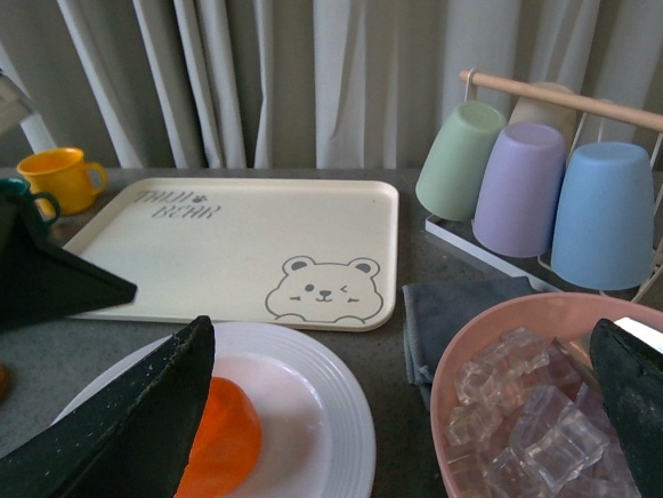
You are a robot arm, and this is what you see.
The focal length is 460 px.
> Is the orange seen at [226, 443] located at a straight-line distance of at most 17cm from the gripper's fingertips? Answer yes or no.
No.
> If the goal is clearance from the plate seen at [317, 451], is the correct sideways move for the gripper right or left?
Right.
